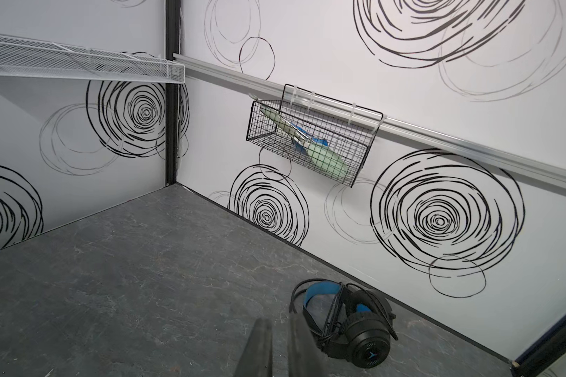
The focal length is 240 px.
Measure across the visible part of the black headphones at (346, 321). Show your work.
Real span ≈ 26.5 cm
Edge pixels: (290, 302), (398, 339)
Span in pixels = sqrt((398 - 290)^2 + (339 - 302)^2) = 114 px
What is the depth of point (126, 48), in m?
0.665
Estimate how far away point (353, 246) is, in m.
0.715
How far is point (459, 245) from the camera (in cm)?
58.5
